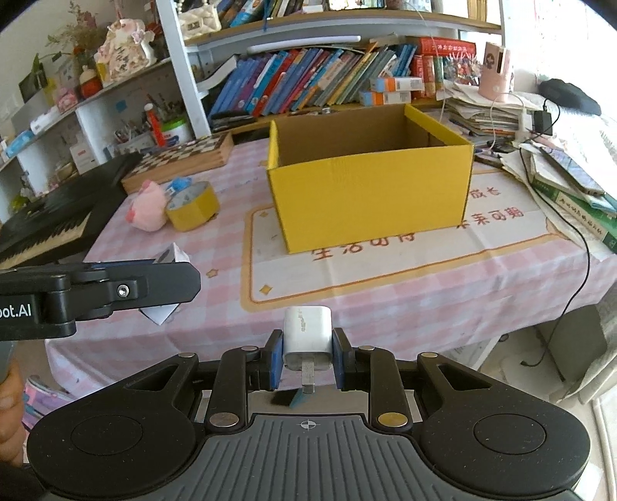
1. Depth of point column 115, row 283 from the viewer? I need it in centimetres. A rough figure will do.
8
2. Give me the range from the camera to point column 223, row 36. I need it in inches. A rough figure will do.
21
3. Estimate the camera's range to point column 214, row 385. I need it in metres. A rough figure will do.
0.07
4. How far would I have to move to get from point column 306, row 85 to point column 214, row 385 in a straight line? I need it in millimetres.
841
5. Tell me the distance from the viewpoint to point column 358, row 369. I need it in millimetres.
92
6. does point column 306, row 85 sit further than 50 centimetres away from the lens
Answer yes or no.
Yes
